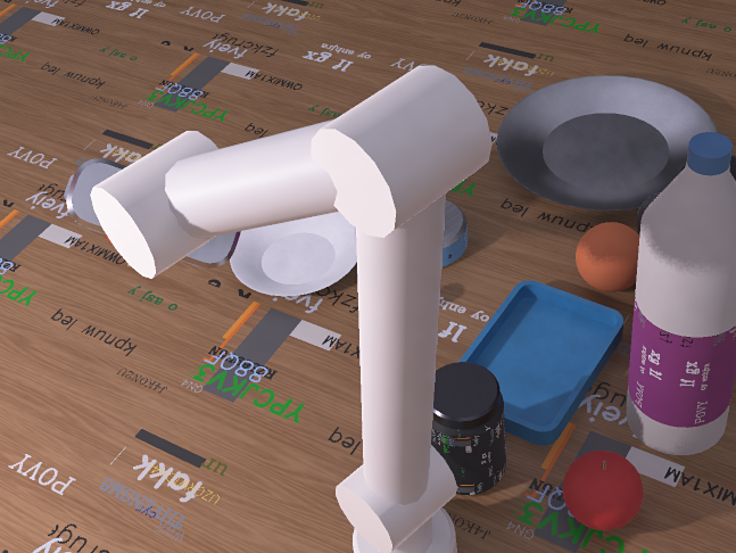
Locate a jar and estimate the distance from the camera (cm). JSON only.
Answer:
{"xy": [470, 426], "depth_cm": 90.3}

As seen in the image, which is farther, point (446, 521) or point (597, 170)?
point (597, 170)

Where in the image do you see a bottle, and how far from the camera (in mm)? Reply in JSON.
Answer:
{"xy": [691, 303], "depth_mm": 845}

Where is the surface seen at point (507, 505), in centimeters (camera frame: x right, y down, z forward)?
(12.1, 19.8, 96.1)

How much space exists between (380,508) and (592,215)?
507 millimetres

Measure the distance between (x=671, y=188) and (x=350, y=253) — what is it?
44.0 cm

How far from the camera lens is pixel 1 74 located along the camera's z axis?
60.88 inches

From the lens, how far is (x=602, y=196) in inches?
47.86

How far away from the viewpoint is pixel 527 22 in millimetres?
1493

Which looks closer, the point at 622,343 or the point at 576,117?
the point at 622,343

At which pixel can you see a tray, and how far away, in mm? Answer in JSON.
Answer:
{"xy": [545, 356], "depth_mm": 1071}

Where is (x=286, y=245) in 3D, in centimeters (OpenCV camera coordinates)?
(-9.0, -3.4, 122.4)

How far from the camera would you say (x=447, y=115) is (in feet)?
1.84

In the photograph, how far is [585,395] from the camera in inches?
40.72

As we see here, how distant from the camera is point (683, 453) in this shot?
38.40 inches

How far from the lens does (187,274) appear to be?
3.981 feet

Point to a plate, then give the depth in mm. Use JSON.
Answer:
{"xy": [296, 255], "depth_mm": 1210}

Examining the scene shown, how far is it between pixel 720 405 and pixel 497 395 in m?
0.20

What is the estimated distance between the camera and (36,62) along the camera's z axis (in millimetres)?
1559

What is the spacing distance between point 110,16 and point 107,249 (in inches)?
20.32
